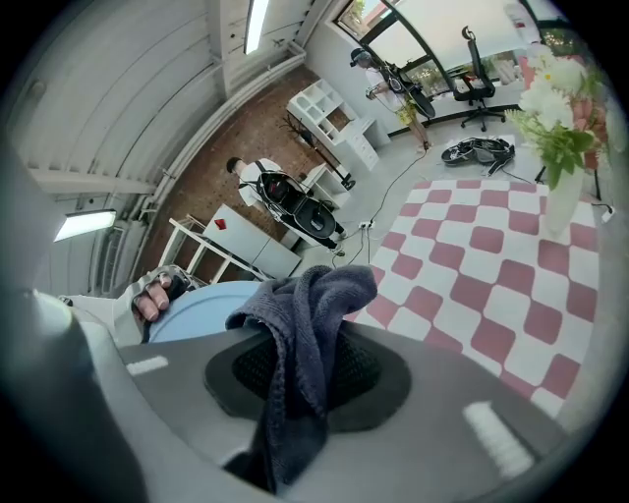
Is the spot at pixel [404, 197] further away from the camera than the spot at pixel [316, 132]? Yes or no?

No

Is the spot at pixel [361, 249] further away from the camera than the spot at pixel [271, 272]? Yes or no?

No

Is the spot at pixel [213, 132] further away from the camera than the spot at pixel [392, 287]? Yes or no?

Yes

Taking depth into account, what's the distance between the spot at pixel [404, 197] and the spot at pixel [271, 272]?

218 cm

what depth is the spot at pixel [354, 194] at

249 cm

